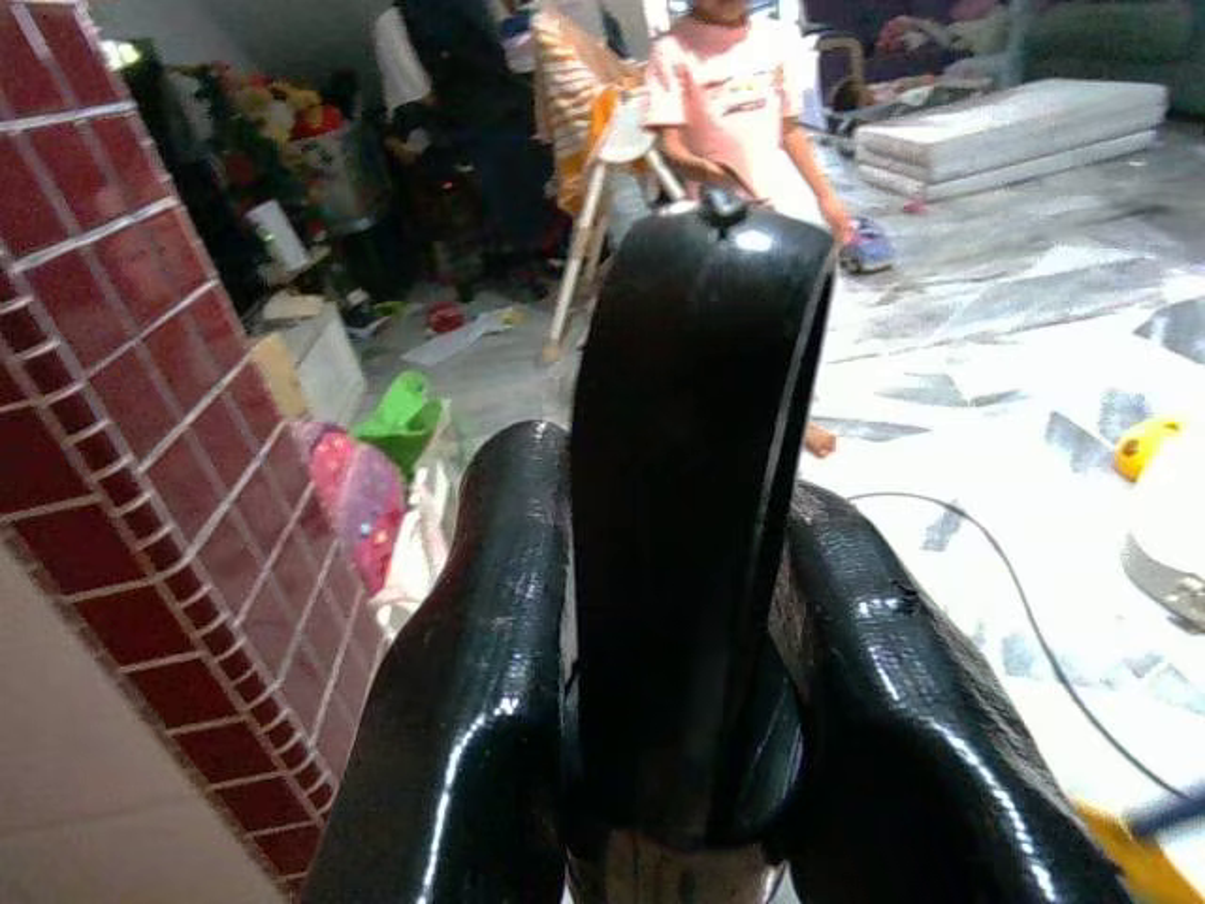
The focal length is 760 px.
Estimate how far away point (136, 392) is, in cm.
36.7
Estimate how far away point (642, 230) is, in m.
0.063
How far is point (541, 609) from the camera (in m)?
0.063
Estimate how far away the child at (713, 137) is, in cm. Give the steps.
Real size ≈ 23.5 cm
Endpoints: (664, 151), (798, 114)
Apparent size = √((798 - 664)² + (151 - 114)²) = 139 px
Depth = focal length × real size / apparent size = 760 × 23.5 / 139 = 128.5 cm
